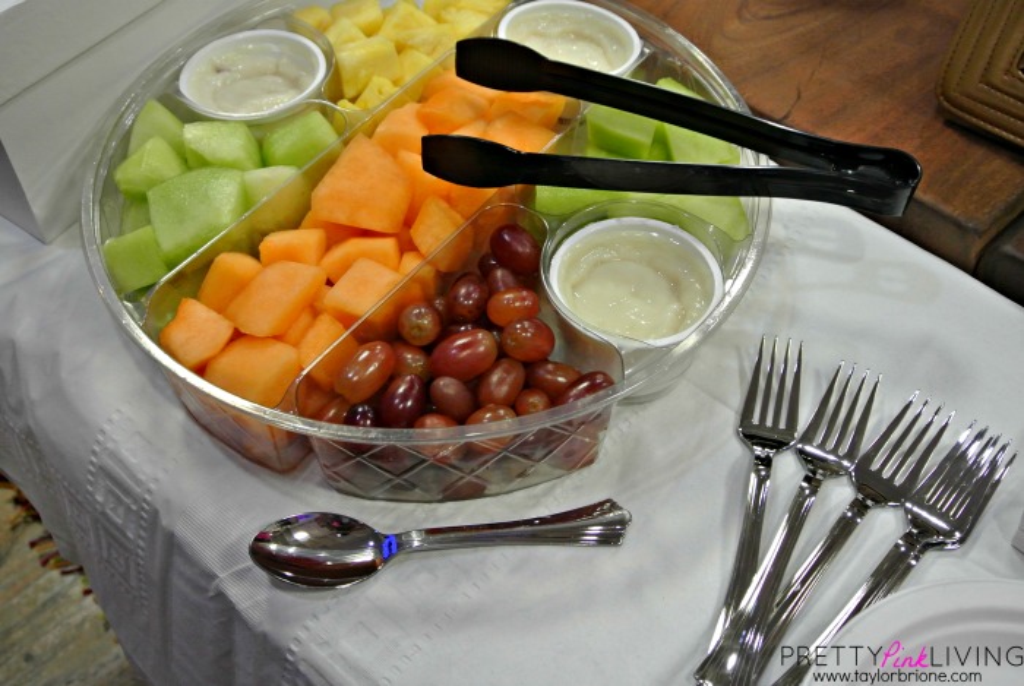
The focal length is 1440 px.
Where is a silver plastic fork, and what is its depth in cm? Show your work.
Position in the image: (762, 442)
Edges: (713, 644), (789, 343)
Size in pixels = sqrt((789 - 713)^2 + (644 - 343)^2) = 310 px
True size ≈ 12.8 cm
Depth = focal length * true size / size in pixels = 1440 * 12.8 / 310 = 59.5 cm
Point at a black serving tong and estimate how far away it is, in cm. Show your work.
Position in the image: (743, 130)
Edges: (423, 139), (915, 183)
Size in pixels = sqrt((915 - 423)^2 + (183 - 139)^2) = 494 px
True size ≈ 20.9 cm
Depth = focal length * true size / size in pixels = 1440 * 20.9 / 494 = 60.9 cm
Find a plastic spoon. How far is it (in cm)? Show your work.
Position in the image: (372, 547)
Edges: (249, 553), (629, 521)
Size in pixels = sqrt((629 - 249)^2 + (553 - 521)^2) = 381 px
True size ≈ 14.7 cm
Depth = focal length * true size / size in pixels = 1440 * 14.7 / 381 = 55.6 cm
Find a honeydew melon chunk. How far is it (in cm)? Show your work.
Position in the image: (195, 209)
Edges: (157, 242), (240, 171)
Size in pixels = sqrt((240 - 157)^2 + (242 - 171)^2) = 109 px
True size ≈ 4.8 cm
Depth = focal length * true size / size in pixels = 1440 * 4.8 / 109 = 63.4 cm
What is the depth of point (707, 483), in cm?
58.3
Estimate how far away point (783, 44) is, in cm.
79.0
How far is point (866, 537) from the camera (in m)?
0.561
